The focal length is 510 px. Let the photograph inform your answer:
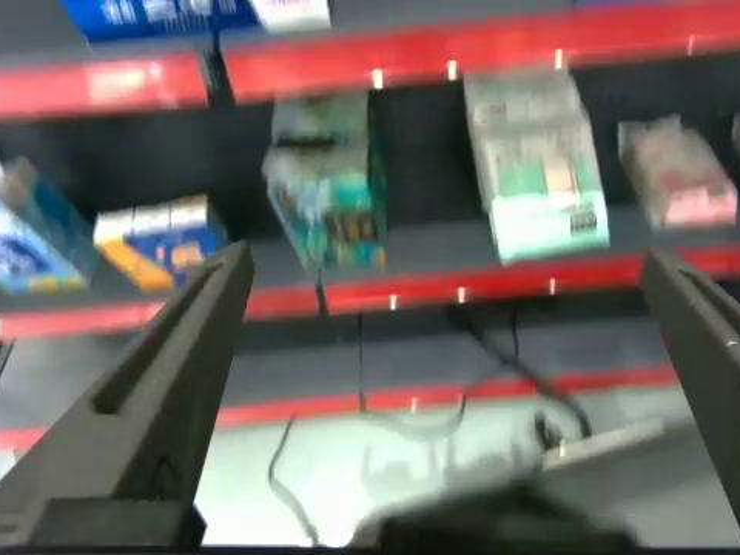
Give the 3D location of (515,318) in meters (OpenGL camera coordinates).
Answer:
(0.331, -0.093, -1.114)

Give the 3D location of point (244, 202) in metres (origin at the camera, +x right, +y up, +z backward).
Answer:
(-0.218, 0.131, -0.914)

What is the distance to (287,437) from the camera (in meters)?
1.170

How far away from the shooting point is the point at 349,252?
2.524ft

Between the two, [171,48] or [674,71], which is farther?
[674,71]

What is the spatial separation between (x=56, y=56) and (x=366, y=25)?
278 mm

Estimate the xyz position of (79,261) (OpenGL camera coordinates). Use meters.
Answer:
(-0.476, 0.026, -0.874)

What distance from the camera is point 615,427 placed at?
1.076 metres

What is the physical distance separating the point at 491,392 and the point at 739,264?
0.527 meters

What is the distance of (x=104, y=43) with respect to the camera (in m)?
0.480

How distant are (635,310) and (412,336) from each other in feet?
1.661

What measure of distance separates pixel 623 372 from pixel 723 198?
44.9 centimetres

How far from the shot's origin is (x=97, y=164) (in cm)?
91.2

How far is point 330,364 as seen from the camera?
3.709ft

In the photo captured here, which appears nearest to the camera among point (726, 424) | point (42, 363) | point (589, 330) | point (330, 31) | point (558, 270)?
point (726, 424)

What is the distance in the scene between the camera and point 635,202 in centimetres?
78.5

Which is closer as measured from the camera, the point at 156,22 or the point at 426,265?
the point at 156,22

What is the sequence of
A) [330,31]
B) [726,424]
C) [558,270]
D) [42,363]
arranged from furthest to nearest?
[42,363]
[558,270]
[330,31]
[726,424]

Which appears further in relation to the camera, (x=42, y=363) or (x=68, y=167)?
(x=42, y=363)

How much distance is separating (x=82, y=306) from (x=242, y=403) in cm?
39.0

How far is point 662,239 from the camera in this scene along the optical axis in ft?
2.417

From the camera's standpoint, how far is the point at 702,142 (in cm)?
78.7

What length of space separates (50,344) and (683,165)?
5.415 ft
